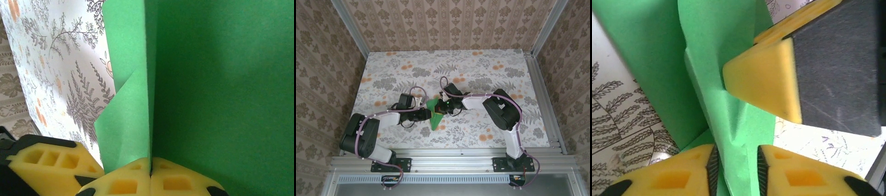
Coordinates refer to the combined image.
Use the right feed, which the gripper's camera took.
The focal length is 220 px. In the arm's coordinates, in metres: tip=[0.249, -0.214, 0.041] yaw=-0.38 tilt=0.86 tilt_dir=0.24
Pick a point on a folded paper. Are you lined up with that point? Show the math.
Folded paper: at (721, 11)
Going straight down, the gripper lands at: (711, 145)
Offset right in the picture: about 0.002 m
Offset up in the picture: about 0.063 m
Picture right, in the arm's axes = (cos(yaw), sin(yaw)) = (cos(-0.38), sin(-0.38)) = (0.929, -0.371)
Picture up, in the arm's axes = (-sin(yaw), cos(yaw)) = (0.371, 0.929)
Move = offset right * picture right + offset up * picture up = 0.002 * (0.929, -0.371) + 0.063 * (0.371, 0.929) = (0.025, 0.058) m
New position = tip + move = (0.249, -0.214) + (0.025, 0.058) = (0.274, -0.156) m
Distance to move = sqrt(0.025^2 + 0.058^2) = 0.063 m
Lined up (within 0.02 m)? 0.063 >= 0.02, so no
